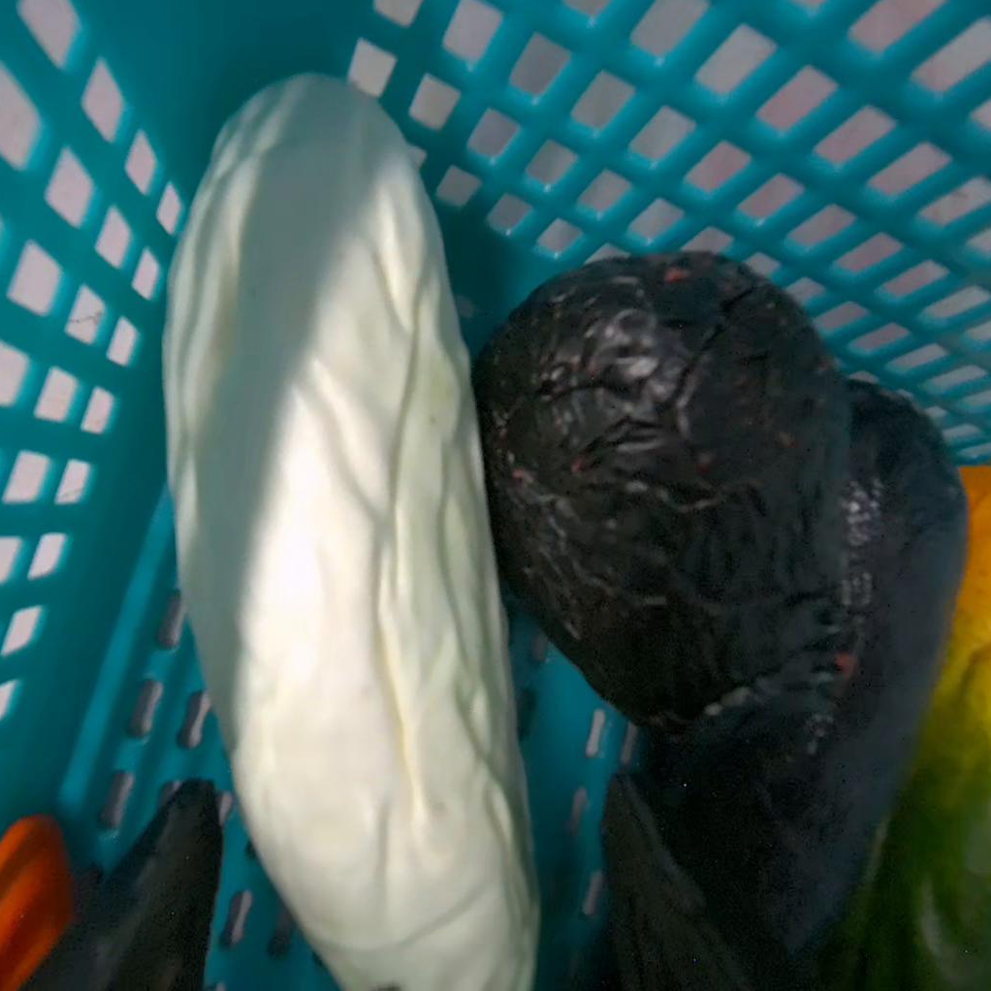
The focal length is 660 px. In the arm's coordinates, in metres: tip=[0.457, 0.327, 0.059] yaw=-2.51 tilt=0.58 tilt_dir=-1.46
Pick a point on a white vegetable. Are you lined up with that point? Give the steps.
White vegetable: at (338, 451)
Going straight down, the gripper lands at: (393, 812)
Offset right in the image: about -0.011 m
Offset up in the image: about 0.048 m
Image right, in the arm's axes = (cos(yaw), sin(yaw)) = (cos(-2.51), sin(-2.51)) = (-0.807, -0.590)
Image up, in the arm's axes = (-sin(yaw), cos(yaw)) = (0.590, -0.807)
Move = offset right * image right + offset up * image up = -0.011 * (-0.807, -0.590) + 0.048 * (0.590, -0.807) = (0.037, -0.032) m
New position = tip + move = (0.457, 0.327) + (0.037, -0.032) = (0.494, 0.295) m
Distance to move = sqrt(0.037^2 + (-0.032)^2) = 0.049 m
Lined up (within 0.02 m)? 0.049 >= 0.02, so no
